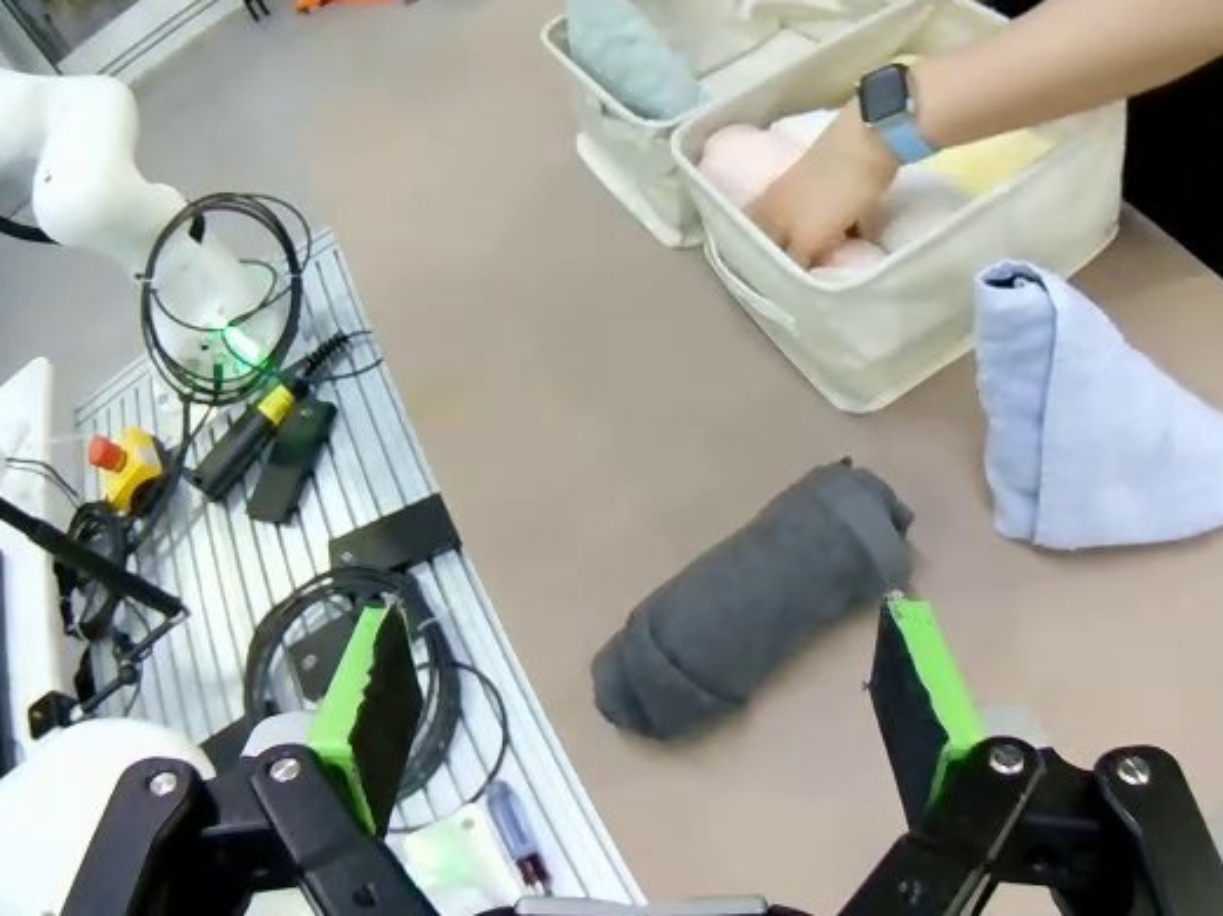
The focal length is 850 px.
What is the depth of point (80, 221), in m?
0.717
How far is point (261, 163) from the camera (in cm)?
270.1
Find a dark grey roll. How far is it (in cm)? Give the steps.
Location: (818, 557)
Edge pixels: (603, 715), (898, 498)
Size in pixels = √((898 − 603)² + (715 − 498)²) = 366 px
Physical size ≈ 21.3 cm
Distance = focal length × physical size / size in pixels = 850 × 21.3 / 366 = 49.5 cm
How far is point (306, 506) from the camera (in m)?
0.858
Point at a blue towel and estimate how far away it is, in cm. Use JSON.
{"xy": [1104, 456], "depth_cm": 43.0}
